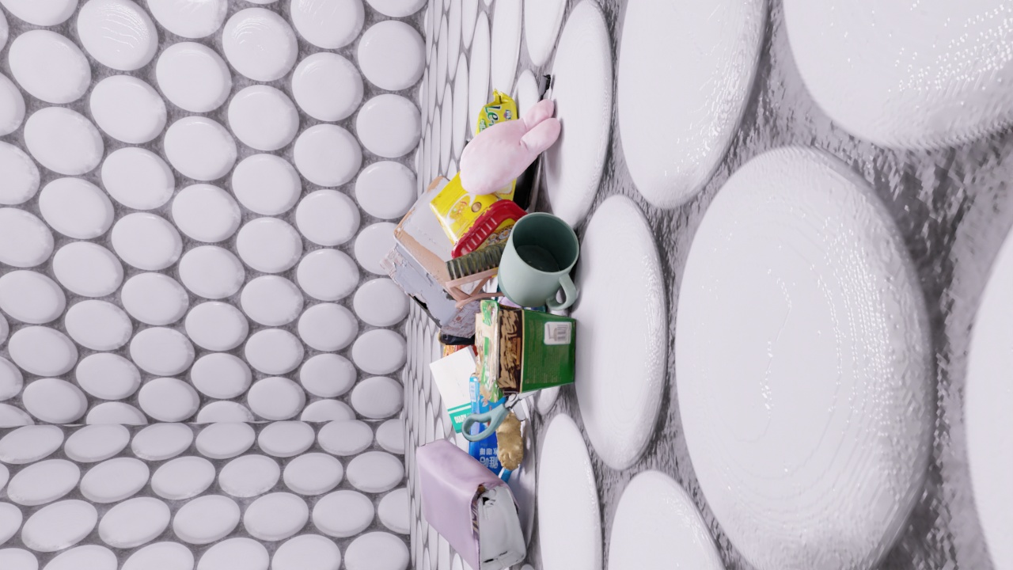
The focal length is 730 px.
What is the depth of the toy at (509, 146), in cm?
97.8
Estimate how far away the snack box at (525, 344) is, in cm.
87.9
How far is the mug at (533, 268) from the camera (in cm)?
88.4
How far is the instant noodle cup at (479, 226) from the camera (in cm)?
104.7
